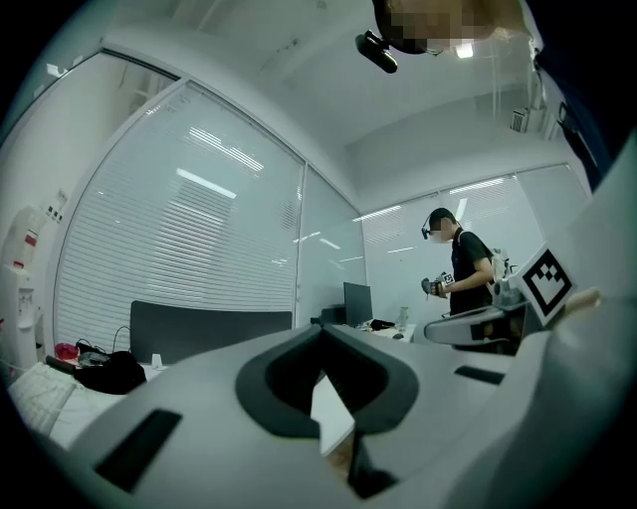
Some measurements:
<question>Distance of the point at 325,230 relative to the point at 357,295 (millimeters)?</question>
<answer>679 mm</answer>
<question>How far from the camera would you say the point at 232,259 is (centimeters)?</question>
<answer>Somewhere near 71.1 cm.</answer>
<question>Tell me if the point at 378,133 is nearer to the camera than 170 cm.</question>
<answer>No</answer>
